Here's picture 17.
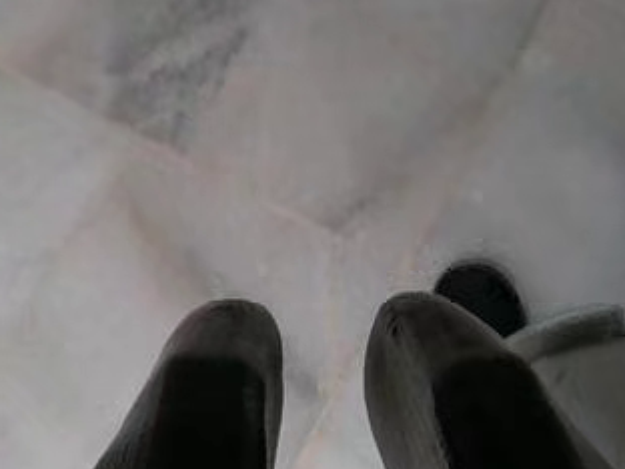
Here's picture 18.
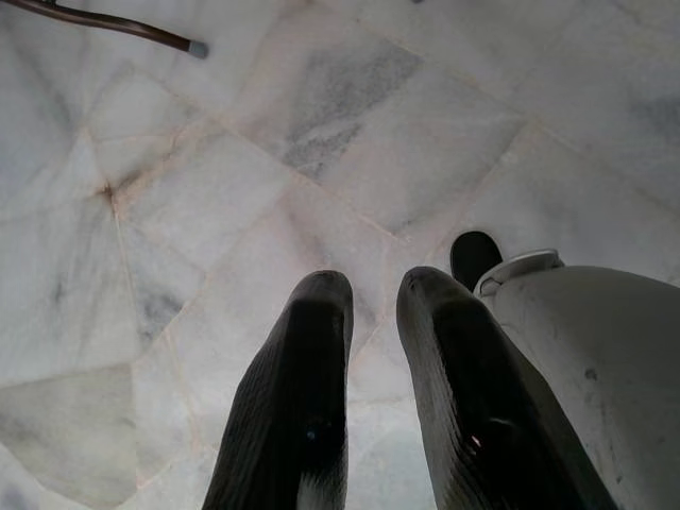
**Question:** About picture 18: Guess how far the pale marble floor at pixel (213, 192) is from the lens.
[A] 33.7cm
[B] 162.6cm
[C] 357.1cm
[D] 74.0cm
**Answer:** D

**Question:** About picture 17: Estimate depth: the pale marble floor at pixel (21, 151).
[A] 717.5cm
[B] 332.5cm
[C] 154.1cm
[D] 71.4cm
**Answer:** D

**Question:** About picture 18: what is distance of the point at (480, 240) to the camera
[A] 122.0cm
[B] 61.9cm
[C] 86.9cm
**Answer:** B

